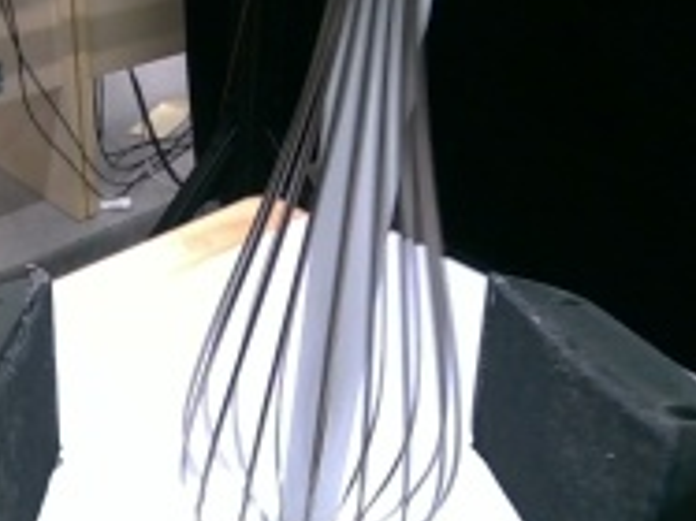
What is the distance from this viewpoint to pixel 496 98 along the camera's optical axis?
1078mm

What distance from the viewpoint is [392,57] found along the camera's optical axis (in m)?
0.17

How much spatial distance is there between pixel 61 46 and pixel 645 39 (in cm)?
114.4

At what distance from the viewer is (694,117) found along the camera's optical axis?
0.94m

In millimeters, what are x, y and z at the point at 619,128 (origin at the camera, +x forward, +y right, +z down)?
(995, 297, -148)

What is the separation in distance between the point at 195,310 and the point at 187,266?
54 millimetres

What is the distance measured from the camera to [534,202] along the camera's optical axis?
110.5 centimetres

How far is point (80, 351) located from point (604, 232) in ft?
2.46

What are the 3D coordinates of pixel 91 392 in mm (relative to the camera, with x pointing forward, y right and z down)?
(445, -147, 76)

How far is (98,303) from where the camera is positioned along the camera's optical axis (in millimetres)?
519

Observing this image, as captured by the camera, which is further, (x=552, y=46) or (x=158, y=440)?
(x=552, y=46)

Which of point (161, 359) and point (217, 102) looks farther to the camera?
point (217, 102)

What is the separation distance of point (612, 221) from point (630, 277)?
7.4 cm

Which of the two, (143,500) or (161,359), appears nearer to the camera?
(143,500)

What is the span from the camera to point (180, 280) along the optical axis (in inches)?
21.71

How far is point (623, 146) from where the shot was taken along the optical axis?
1.00 meters

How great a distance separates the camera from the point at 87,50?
1.65m

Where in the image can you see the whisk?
(336, 403)
